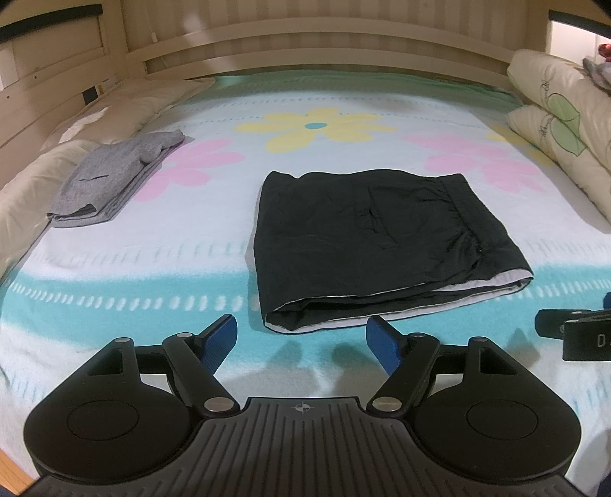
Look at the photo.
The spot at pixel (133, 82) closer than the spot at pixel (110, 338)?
No.

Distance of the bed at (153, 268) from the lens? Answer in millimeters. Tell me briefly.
The depth of the bed at (153, 268) is 319 mm.

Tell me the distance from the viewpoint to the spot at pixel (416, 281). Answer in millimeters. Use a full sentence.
The camera's distance to the spot at pixel (416, 281) comes out to 254 mm.

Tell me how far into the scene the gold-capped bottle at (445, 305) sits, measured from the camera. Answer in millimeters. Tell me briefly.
I don't see a gold-capped bottle.

